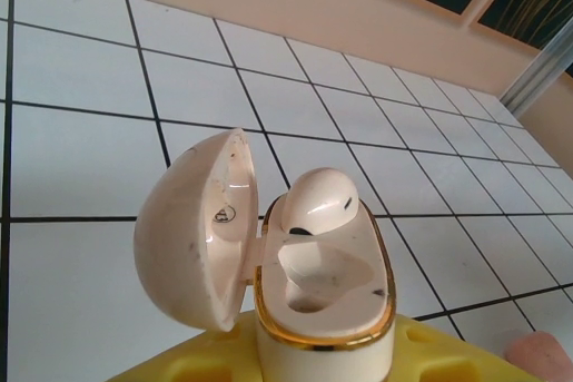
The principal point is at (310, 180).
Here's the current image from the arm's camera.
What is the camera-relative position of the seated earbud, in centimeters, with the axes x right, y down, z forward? (0.3, 0.4, 8.4)
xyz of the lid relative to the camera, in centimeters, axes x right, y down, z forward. (-1.9, 0.7, 7.4)
